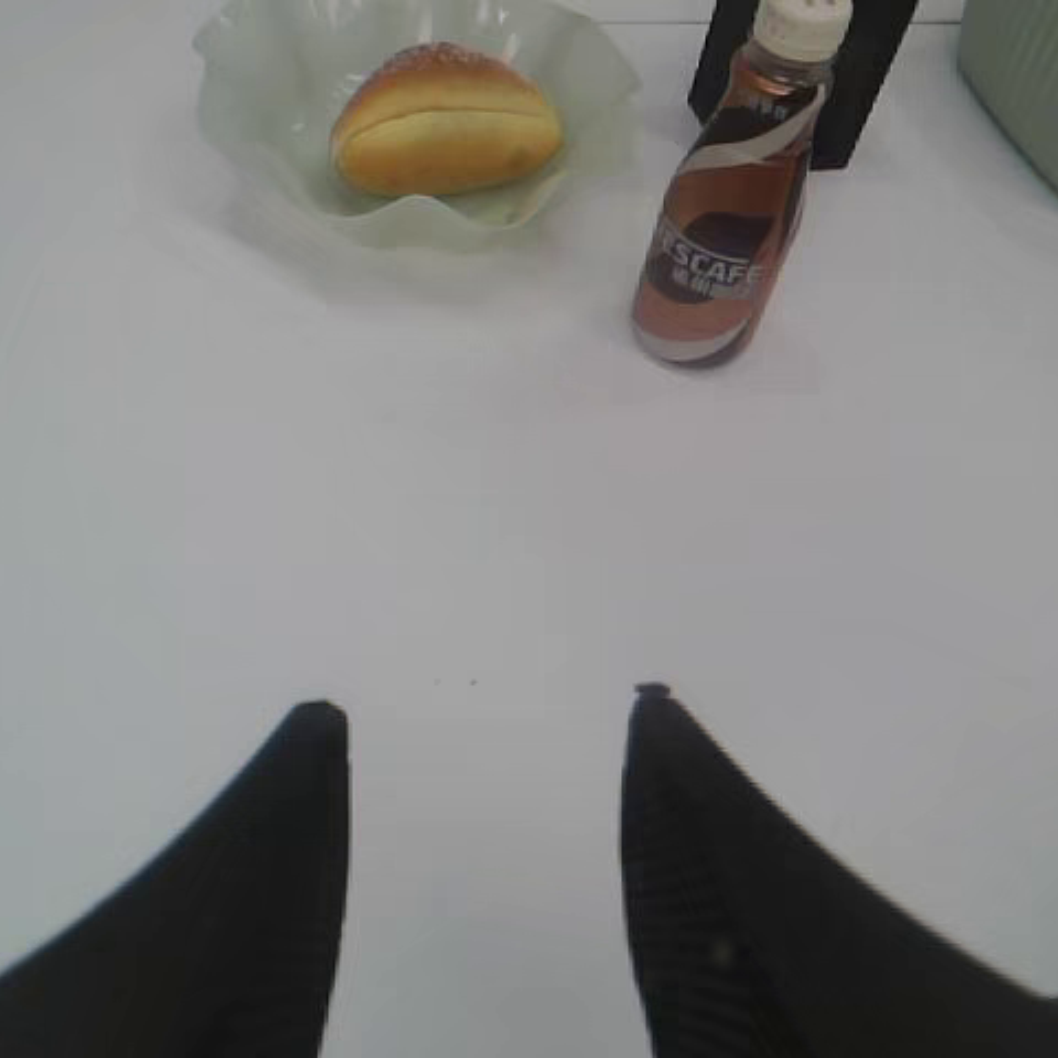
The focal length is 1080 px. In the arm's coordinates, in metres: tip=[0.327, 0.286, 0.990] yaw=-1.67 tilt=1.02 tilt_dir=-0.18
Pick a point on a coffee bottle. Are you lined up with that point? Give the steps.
Coffee bottle: at (735, 197)
Spot straight below the gripper: below the image
Gap right in the image ≈ 0.116 m
Gap up in the image ≈ 0.296 m
Image right, in the arm's axes = (cos(yaw), sin(yaw)) = (cos(-1.67), sin(-1.67)) = (-0.099, -0.995)
Image up, in the arm's axes = (-sin(yaw), cos(yaw)) = (0.995, -0.099)
Move = gap right × image right + gap up × image up = 0.116 × (-0.099, -0.995) + 0.296 × (0.995, -0.099) = (0.283, -0.145) m
New position = tip + move = (0.327, 0.286) + (0.283, -0.145) = (0.610, 0.141) m
Distance to move = √(0.283² + (-0.145)²) = 0.318 m
Lined up (within 0.02 m)? 0.318 ≥ 0.02, so no
